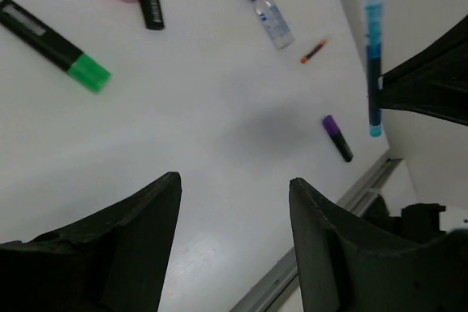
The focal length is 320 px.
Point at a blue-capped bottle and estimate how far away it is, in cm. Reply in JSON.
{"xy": [269, 10], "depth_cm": 52.5}
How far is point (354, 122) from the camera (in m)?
0.70
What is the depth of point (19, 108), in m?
0.27
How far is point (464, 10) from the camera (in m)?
0.66
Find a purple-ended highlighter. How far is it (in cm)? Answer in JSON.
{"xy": [337, 137], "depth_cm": 61.2}
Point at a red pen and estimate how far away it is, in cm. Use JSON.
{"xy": [315, 50], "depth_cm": 63.3}
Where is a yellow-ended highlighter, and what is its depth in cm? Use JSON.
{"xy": [150, 1], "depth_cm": 37.3}
